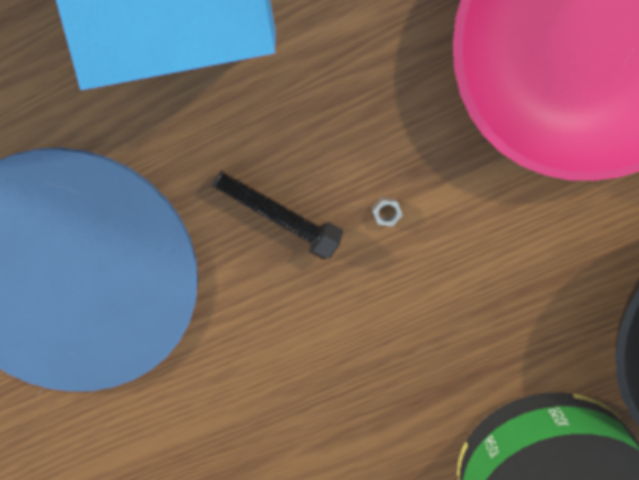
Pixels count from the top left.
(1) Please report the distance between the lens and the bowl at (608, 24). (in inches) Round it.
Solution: In camera coordinates, the bowl at (608, 24) has a depth of 10 in.
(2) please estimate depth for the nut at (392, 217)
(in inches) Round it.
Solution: The camera is separated from the nut at (392, 217) by 11 in.
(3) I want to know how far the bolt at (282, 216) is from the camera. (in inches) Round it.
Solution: The photo places the bolt at (282, 216) at a depth of 11 in.
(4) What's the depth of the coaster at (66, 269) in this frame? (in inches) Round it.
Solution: In this image, the depth of the coaster at (66, 269) is roughly 11 in.
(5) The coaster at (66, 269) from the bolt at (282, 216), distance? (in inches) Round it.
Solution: Taking depth into account, the coaster at (66, 269) and the bolt at (282, 216) are 3 in apart.
